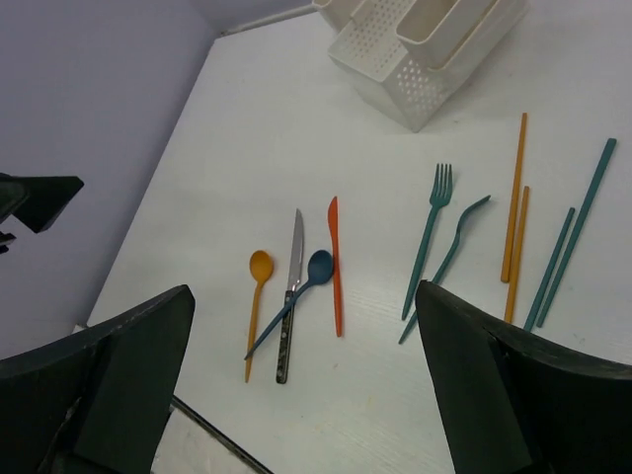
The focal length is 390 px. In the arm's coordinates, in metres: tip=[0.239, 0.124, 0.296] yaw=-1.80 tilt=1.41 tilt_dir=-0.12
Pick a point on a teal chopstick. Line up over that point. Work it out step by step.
Teal chopstick: at (610, 143)
Going straight down, the gripper lands at: (484, 381)
Gap right in the picture ≈ 0.157 m
Gap up in the picture ≈ 0.191 m
Picture right, in the arm's axes = (cos(yaw), sin(yaw)) = (cos(-1.80), sin(-1.80)) = (-0.227, -0.974)
Picture up, in the arm's axes = (-sin(yaw), cos(yaw)) = (0.974, -0.227)
Move = gap right × picture right + gap up × picture up = 0.157 × (-0.227, -0.974) + 0.191 × (0.974, -0.227) = (0.150, -0.196) m
New position = tip + move = (0.239, 0.124) + (0.150, -0.196) = (0.389, -0.072) m
Length of the move = √(0.150² + (-0.196)²) = 0.247 m
Already lined up (within 0.02 m)? 0.247 ≥ 0.02, so no
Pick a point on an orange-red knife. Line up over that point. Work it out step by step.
Orange-red knife: at (332, 212)
Going straight down, the gripper lands at: (484, 381)
Gap right in the picture ≈ -0.145 m
Gap up in the picture ≈ 0.226 m
Picture right, in the arm's axes = (cos(yaw), sin(yaw)) = (cos(-1.80), sin(-1.80)) = (-0.227, -0.974)
Picture up, in the arm's axes = (-sin(yaw), cos(yaw)) = (0.974, -0.227)
Move = gap right × picture right + gap up × picture up = -0.145 × (-0.227, -0.974) + 0.226 × (0.974, -0.227) = (0.253, 0.090) m
New position = tip + move = (0.239, 0.124) + (0.253, 0.090) = (0.492, 0.214) m
Length of the move = √(0.253² + 0.090²) = 0.269 m
Already lined up (within 0.02 m)? 0.269 ≥ 0.02, so no
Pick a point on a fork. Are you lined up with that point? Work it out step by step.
Fork: at (441, 190)
Going straight down, the gripper lands at: (484, 381)
Gap right in the picture ≈ -0.001 m
Gap up in the picture ≈ 0.202 m
Picture right, in the arm's axes = (cos(yaw), sin(yaw)) = (cos(-1.80), sin(-1.80)) = (-0.227, -0.974)
Picture up, in the arm's axes = (-sin(yaw), cos(yaw)) = (0.974, -0.227)
Move = gap right × picture right + gap up × picture up = -0.001 × (-0.227, -0.974) + 0.202 × (0.974, -0.227) = (0.197, -0.045) m
New position = tip + move = (0.239, 0.124) + (0.197, -0.045) = (0.436, 0.079) m
Length of the move = √(0.197² + (-0.045)²) = 0.202 m
Lined up (within 0.02 m)? 0.202 ≥ 0.02, so no
